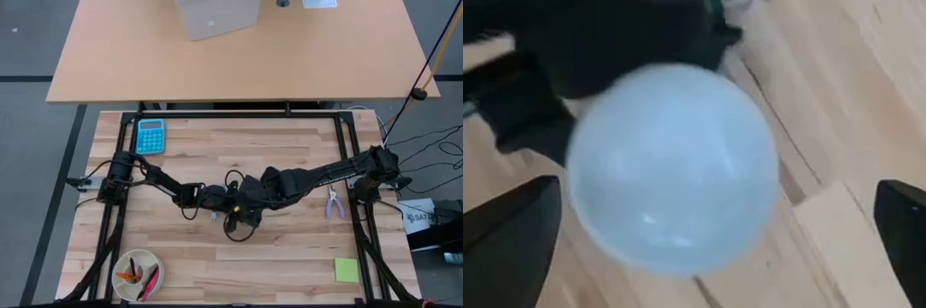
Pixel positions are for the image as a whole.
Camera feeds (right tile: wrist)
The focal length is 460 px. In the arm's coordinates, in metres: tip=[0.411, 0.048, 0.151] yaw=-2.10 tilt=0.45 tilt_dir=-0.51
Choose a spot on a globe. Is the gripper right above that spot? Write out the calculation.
Globe: at (673, 168)
Where the gripper would land: (721, 190)
Gap right in the picture: about -0.012 m
Gap up in the picture: about 0.005 m
Picture right, in the arm's axes = (cos(yaw), sin(yaw)) = (cos(-2.10), sin(-2.10)) = (-0.505, -0.863)
Picture up, in the arm's axes = (-sin(yaw), cos(yaw)) = (0.863, -0.505)
Move = gap right * picture right + gap up * picture up = -0.012 * (-0.505, -0.863) + 0.005 * (0.863, -0.505) = (0.010, 0.008) m
Goal = tip + move = (0.411, 0.048) + (0.010, 0.008) = (0.421, 0.056) m
Distance to move = sqrt(0.010^2 + 0.008^2) = 0.013 m
Lined up (within 0.02 m)? 0.013 < 0.02, so yes
